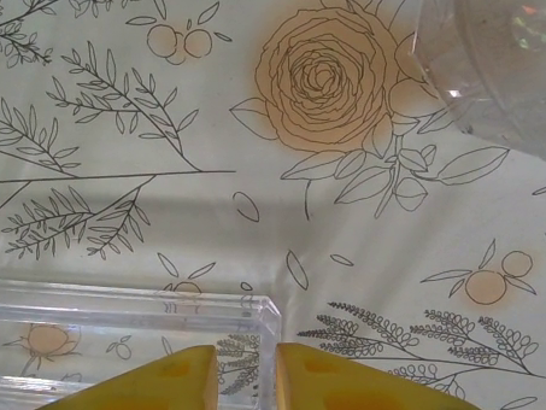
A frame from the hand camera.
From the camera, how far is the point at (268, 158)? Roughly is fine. 0.14 metres
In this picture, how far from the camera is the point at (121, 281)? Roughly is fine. 0.15 metres
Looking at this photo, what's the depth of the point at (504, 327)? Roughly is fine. 0.15 metres
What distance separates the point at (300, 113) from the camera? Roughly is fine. 0.14 metres
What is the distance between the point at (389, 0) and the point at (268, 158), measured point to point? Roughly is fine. 0.06 metres
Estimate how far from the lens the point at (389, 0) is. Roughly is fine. 0.13 metres
